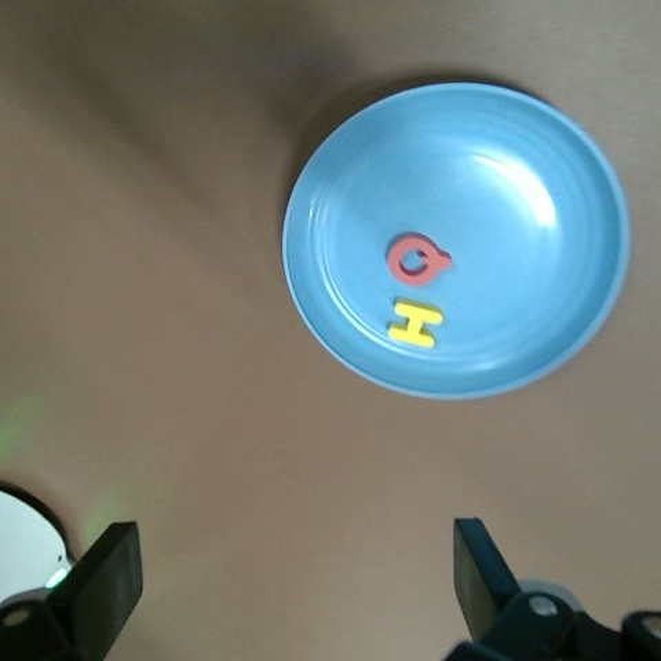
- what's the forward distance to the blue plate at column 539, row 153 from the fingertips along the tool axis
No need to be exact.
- About 0.14 m, forward only.
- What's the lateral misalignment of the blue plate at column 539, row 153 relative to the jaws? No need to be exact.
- Looks like 0.12 m to the right.
